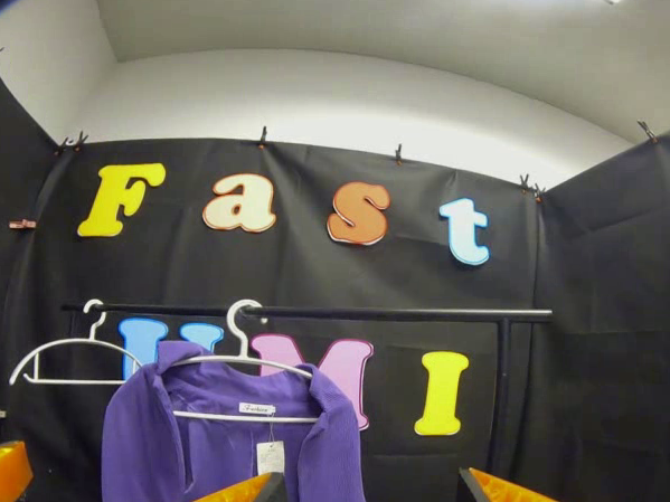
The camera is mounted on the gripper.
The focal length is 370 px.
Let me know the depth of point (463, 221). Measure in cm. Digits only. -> 123.5
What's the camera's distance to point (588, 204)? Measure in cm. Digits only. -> 106.3
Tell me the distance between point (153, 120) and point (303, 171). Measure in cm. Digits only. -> 92.9
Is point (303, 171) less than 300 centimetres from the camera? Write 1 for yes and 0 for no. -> 1
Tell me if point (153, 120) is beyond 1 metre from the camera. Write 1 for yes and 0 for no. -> 1
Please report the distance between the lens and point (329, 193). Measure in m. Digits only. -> 1.196
